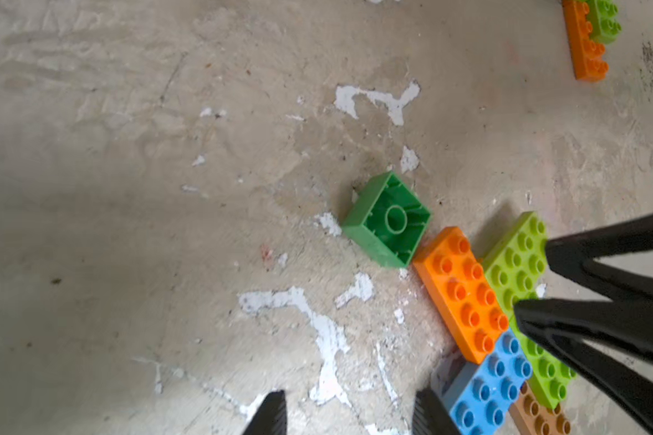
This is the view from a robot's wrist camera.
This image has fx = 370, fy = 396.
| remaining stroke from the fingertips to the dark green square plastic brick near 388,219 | 9.9 cm. |
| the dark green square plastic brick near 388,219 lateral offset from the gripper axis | 1.7 cm right. |
